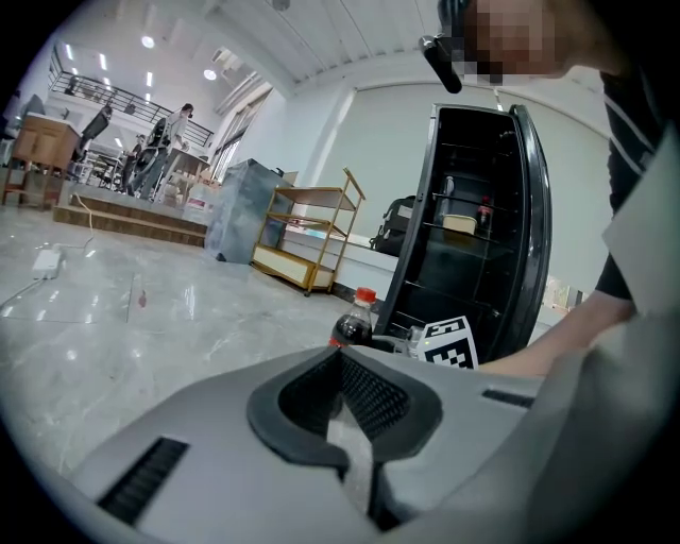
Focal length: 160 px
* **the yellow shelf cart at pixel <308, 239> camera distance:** 137 centimeters
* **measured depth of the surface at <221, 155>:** 377 centimeters
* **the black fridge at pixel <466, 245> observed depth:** 56 centimeters
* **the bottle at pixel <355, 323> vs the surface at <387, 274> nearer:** the bottle at pixel <355, 323>
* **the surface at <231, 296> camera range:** 60 centimeters
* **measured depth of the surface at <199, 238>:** 126 centimeters
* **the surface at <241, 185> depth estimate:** 102 centimeters
